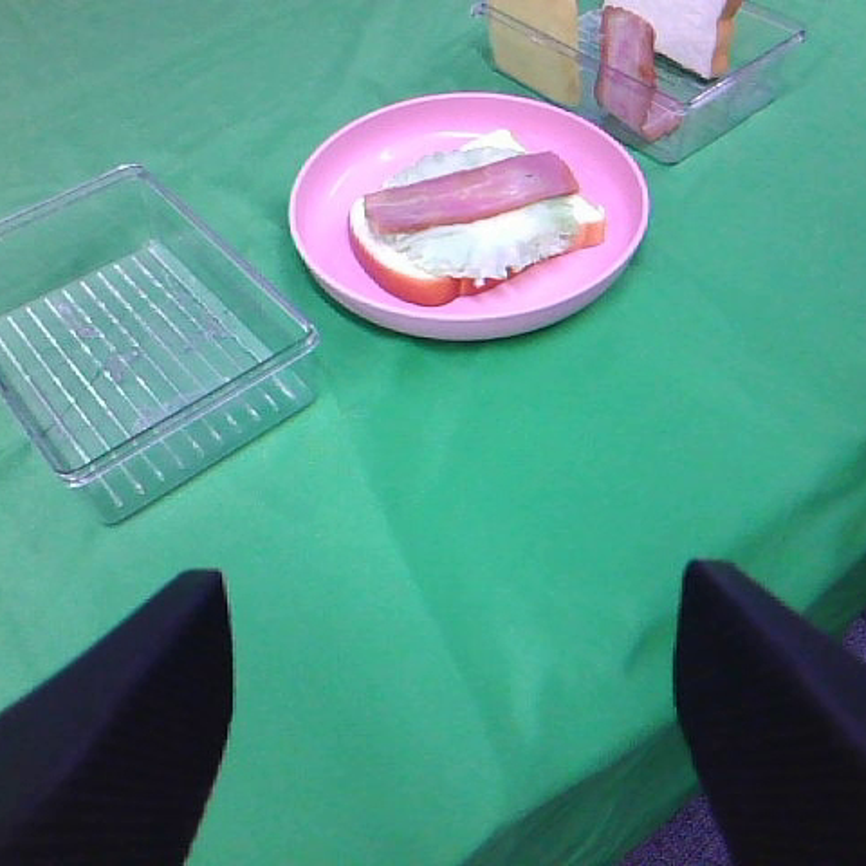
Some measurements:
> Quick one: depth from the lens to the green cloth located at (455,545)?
Approx. 40.7 centimetres.
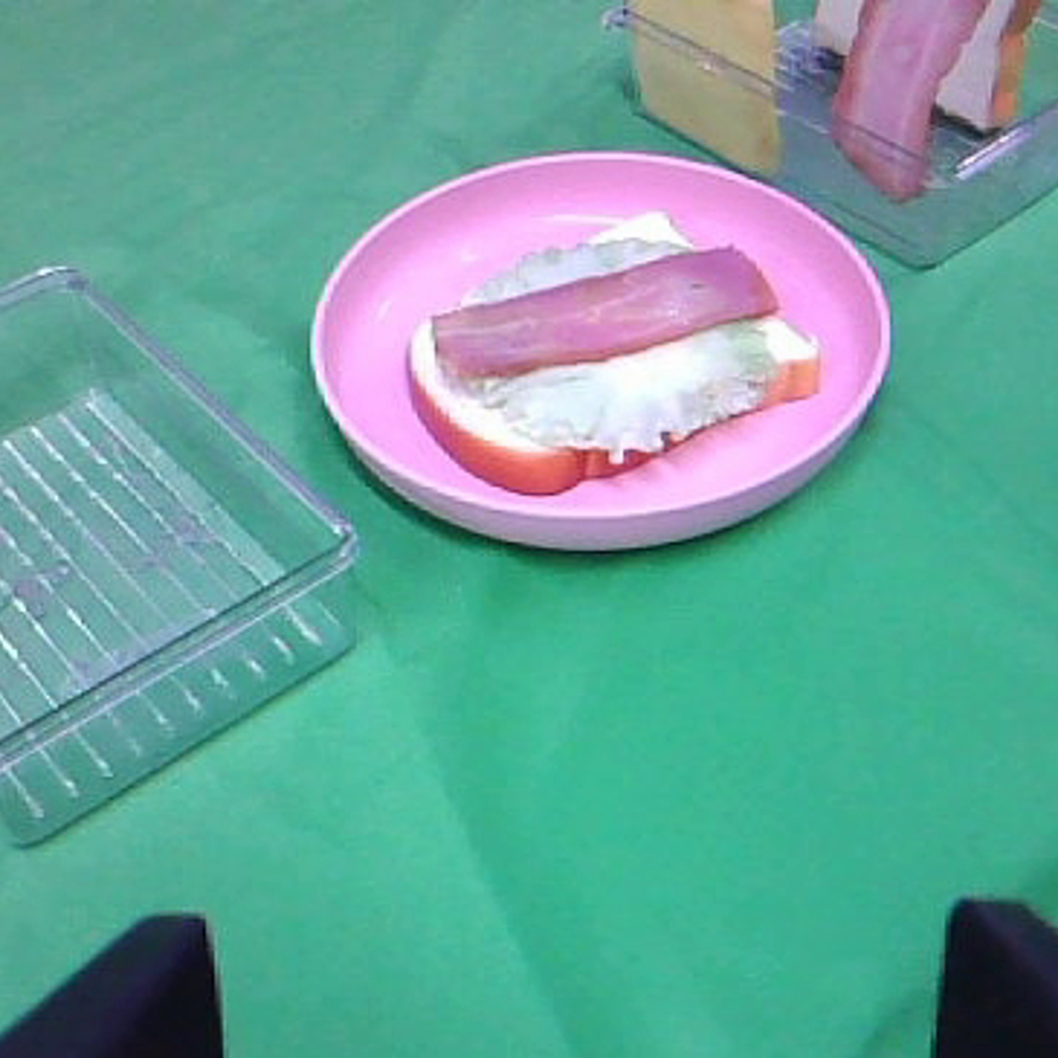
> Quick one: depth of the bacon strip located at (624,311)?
Approx. 52.1 centimetres.
